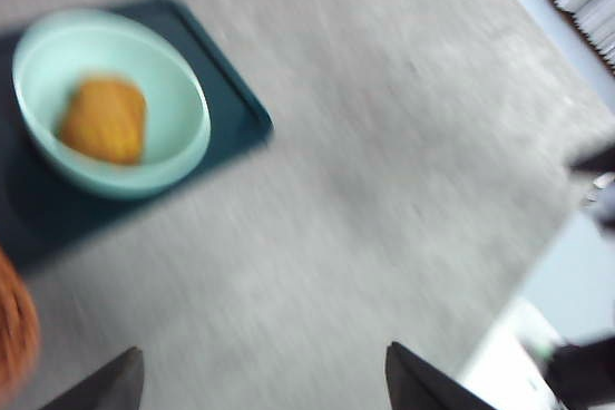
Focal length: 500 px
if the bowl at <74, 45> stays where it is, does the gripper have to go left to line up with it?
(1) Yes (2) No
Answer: (1)
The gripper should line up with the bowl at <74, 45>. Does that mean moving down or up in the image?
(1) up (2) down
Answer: (1)
